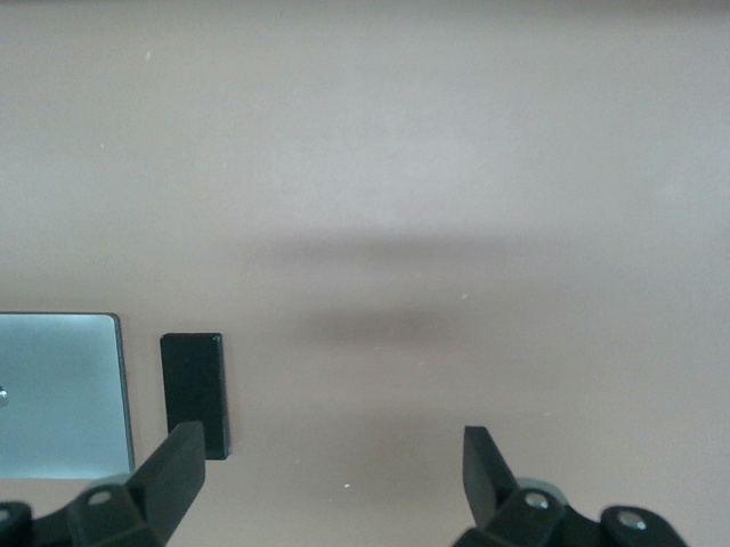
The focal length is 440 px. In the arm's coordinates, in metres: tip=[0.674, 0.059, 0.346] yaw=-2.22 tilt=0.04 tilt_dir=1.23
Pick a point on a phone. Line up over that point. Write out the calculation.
Phone: pixel (195, 382)
Going straight down, the gripper lands at: (367, 287)
Gap right in the picture ≈ -0.208 m
Gap up in the picture ≈ -0.113 m
Picture right, in the arm's axes = (cos(yaw), sin(yaw)) = (cos(-2.22), sin(-2.22)) = (-0.605, -0.797)
Picture up, in the arm's axes = (-sin(yaw), cos(yaw)) = (0.797, -0.605)
Move = gap right * picture right + gap up * picture up = -0.208 * (-0.605, -0.797) + (-0.113) * (0.797, -0.605) = (0.036, 0.234) m
Target = tip + move = (0.674, 0.059) + (0.036, 0.234) = (0.710, 0.293) m
Distance to move = sqrt(0.036^2 + 0.234^2) = 0.237 m
Lined up before the move (within 0.02 m)? 0.237 >= 0.02, so no
